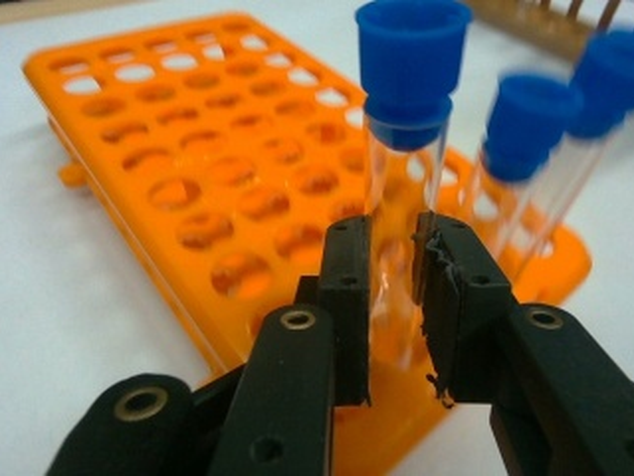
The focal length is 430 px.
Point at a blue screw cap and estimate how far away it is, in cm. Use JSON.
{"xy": [537, 108], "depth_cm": 7.9}
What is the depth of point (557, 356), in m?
0.062
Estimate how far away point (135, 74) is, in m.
0.214
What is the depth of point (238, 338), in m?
0.116
